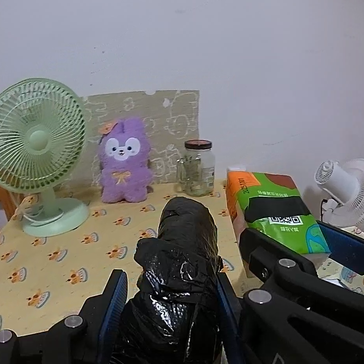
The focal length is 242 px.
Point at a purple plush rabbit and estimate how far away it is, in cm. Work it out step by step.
Position in the image: (123, 161)
Opposite edges: (100, 161), (148, 159)
Apparent size = sqrt((148 - 100)^2 + (161 - 159)^2) = 48 px
Real size: about 12.2 cm
Distance from the camera = focal length * real size / apparent size = 242 * 12.2 / 48 = 61.5 cm
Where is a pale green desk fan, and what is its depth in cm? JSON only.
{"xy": [35, 148], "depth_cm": 35.5}
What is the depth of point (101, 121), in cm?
61.5
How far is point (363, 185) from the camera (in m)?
0.599
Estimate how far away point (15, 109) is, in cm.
32.3
